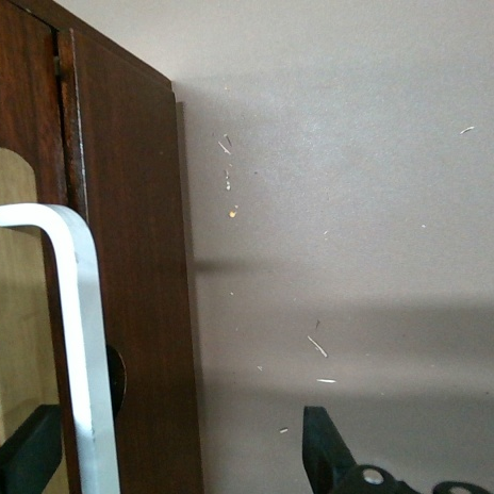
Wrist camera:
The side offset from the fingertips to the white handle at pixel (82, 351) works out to 3.1 cm to the left.
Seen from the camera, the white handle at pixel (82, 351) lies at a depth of 13.5 cm.
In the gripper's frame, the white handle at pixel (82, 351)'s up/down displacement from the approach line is 3.5 cm up.
